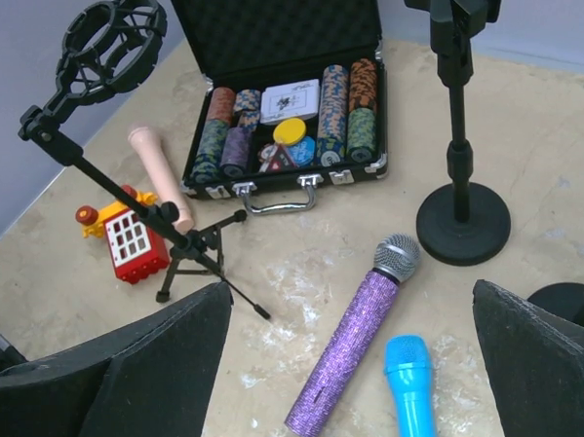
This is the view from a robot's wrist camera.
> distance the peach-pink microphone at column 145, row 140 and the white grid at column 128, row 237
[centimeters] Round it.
The distance is about 18 cm.
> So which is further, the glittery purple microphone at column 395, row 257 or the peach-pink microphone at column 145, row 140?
Looks like the peach-pink microphone.
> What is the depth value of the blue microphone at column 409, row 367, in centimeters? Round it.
Roughly 40 cm from the viewpoint.
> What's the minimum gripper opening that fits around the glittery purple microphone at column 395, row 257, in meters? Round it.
I'd estimate 0.04 m.
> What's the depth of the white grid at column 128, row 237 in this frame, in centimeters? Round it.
About 58 cm.
